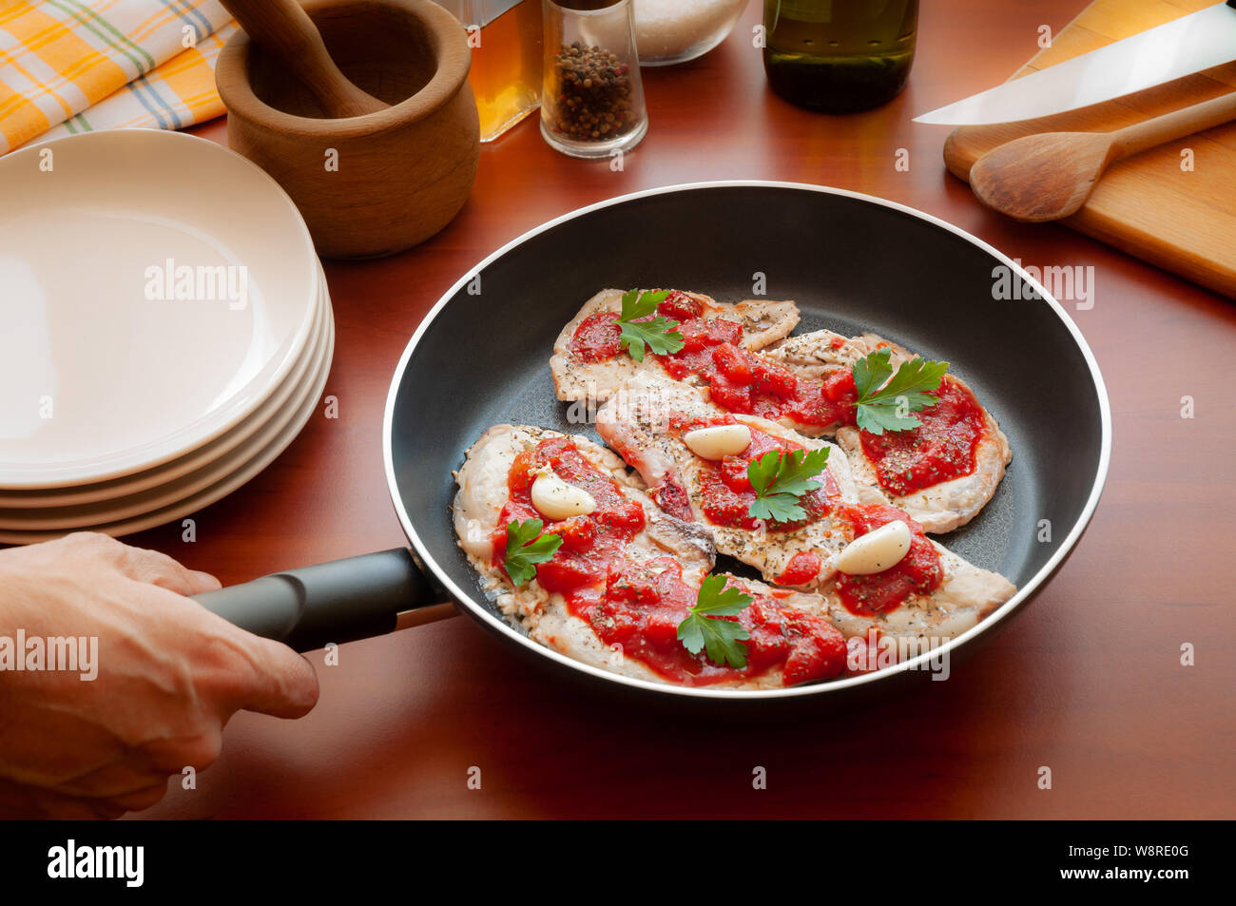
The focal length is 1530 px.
Question: Give the depth of the pan rim relative to the camera. Report lengths in mm.
Answer: 509mm

Question: I'd like to know which is nearer the camera: the pan handle at column 334, row 600 or the frying pan.
Answer: The pan handle

Question: does the garlic clove at column 876, row 550 sit further than 1000mm away from the lens
Return a boolean.
Answer: False

